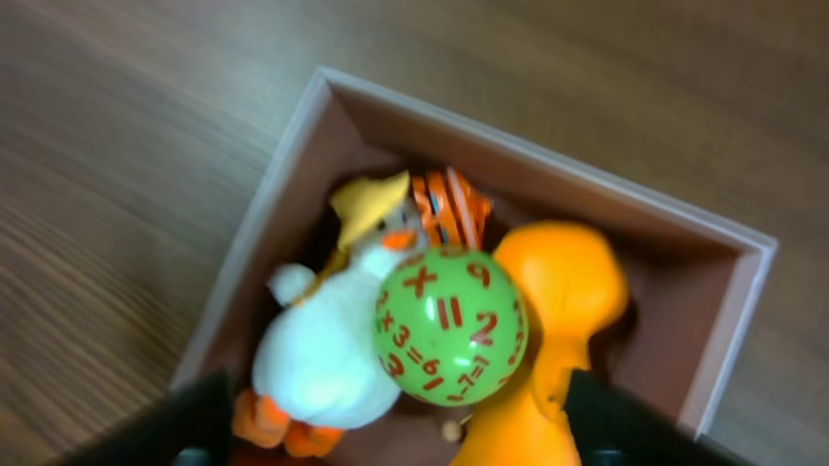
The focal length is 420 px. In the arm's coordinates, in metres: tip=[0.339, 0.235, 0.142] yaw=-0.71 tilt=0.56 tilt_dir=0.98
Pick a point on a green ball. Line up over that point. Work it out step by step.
Green ball: pixel (450, 316)
Where the gripper would land: (424, 343)
Offset right in the image ≈ 0.009 m
Offset up in the image ≈ 0.011 m
Image right, in the arm's axes = (cos(yaw), sin(yaw)) = (cos(-0.71), sin(-0.71)) = (0.758, -0.652)
Image up, in the arm's axes = (-sin(yaw), cos(yaw)) = (0.652, 0.758)
Move = offset right * image right + offset up * image up = 0.009 * (0.758, -0.652) + 0.011 * (0.652, 0.758) = (0.014, 0.002) m
Target = tip + move = (0.339, 0.235) + (0.014, 0.002) = (0.353, 0.237) m
Distance to move = sqrt(0.014^2 + 0.002^2) = 0.014 m
Lined up to begin with (within 0.02 m)? 0.014 < 0.02, so yes
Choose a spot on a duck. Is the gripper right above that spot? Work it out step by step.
Duck: pixel (553, 254)
Where the gripper would land: (424, 343)
Offset right in the image ≈ 0.060 m
Offset up in the image ≈ 0.038 m
Image right, in the arm's axes = (cos(yaw), sin(yaw)) = (cos(-0.71), sin(-0.71)) = (0.758, -0.652)
Image up, in the arm's axes = (-sin(yaw), cos(yaw)) = (0.652, 0.758)
Move = offset right * image right + offset up * image up = 0.060 * (0.758, -0.652) + 0.038 * (0.652, 0.758) = (0.070, -0.010) m
Target = tip + move = (0.339, 0.235) + (0.070, -0.010) = (0.409, 0.225) m
Distance to move = sqrt(0.070^2 + (-0.010)^2) = 0.071 m
Lined up (within 0.02 m)? 0.071 >= 0.02, so no
